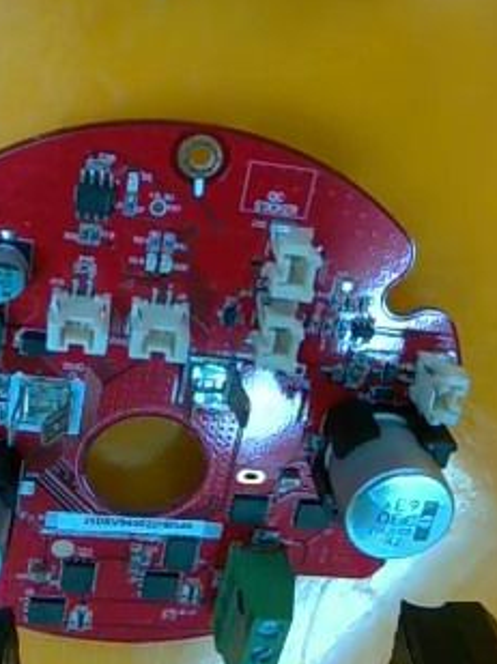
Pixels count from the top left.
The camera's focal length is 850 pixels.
The circuit board near (138, 426) is at a depth of 13.7 cm.
The spot at (302, 529) is at a depth of 14.3 cm.
The spot at (452, 50) is at a depth of 12.7 cm.
The spot at (323, 493) is at a depth of 13.2 cm.
